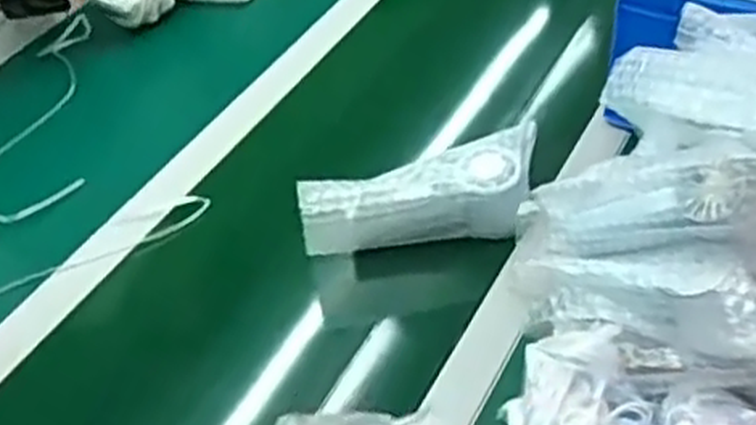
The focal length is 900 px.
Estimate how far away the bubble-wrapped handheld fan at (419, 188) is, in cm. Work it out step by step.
Edge pixels: (303, 236), (529, 176)
True size ~ 19.8 cm
Size in the image = sqrt((529 - 303)**2 + (236 - 176)**2) = 234 px
Depth = focal length * true size / size in the image = 900 * 19.8 / 234 = 76.2 cm
